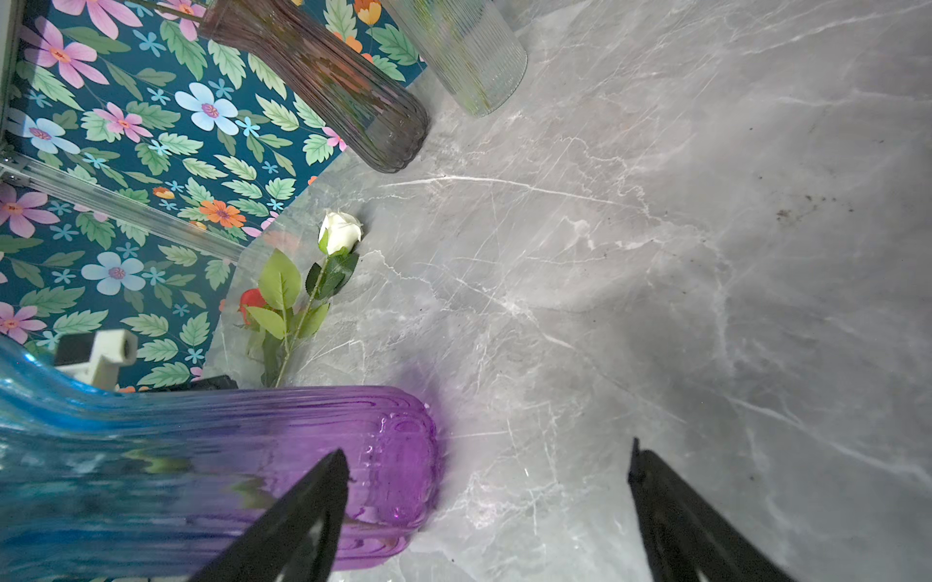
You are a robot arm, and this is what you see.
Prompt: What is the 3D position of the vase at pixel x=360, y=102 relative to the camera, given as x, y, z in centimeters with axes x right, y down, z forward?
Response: (-14.2, -18.8, 36.5)

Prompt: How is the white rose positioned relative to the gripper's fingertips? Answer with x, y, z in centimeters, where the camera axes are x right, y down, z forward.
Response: (-17.7, -11.2, 31.2)

